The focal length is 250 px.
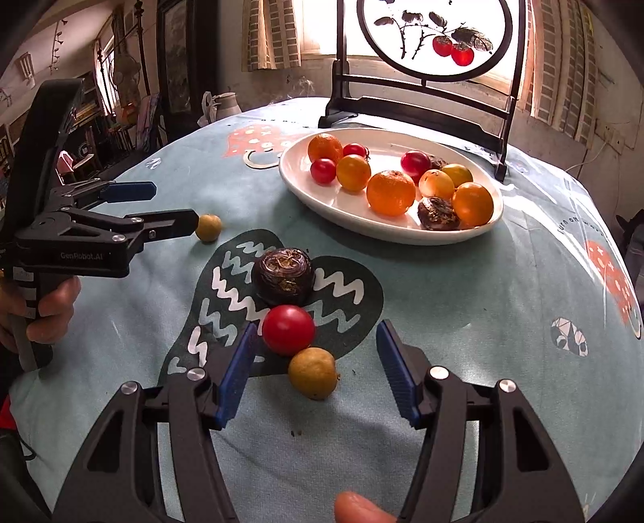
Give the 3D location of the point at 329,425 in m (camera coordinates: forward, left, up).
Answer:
(0.114, -0.006, -0.089)

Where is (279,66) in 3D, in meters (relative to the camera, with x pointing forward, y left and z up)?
(0.909, 0.192, 0.943)

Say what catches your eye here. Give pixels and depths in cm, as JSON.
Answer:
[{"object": "dark wrinkled fruit", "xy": [282, 276], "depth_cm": 15.8}, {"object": "yellow-green fruit", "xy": [312, 373], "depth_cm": 11.7}, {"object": "tablecloth", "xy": [462, 305], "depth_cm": 16.0}, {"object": "red cherry tomato", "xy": [288, 329], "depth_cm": 13.2}]

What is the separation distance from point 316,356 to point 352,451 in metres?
0.058

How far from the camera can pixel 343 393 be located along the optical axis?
126mm

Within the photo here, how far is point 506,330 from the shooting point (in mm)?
139

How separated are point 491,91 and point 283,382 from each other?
1133 mm

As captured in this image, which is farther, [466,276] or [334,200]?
[334,200]

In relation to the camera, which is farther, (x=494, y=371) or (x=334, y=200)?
(x=334, y=200)

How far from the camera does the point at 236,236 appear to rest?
219 millimetres

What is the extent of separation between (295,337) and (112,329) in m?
0.162

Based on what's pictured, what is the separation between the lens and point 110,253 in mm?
85

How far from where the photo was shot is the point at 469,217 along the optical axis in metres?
0.177

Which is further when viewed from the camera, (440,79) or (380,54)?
(380,54)

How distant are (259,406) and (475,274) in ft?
0.621

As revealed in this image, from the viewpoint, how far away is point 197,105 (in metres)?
1.178

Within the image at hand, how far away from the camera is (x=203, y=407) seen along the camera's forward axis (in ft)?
0.199

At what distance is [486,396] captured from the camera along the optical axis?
0.064 m
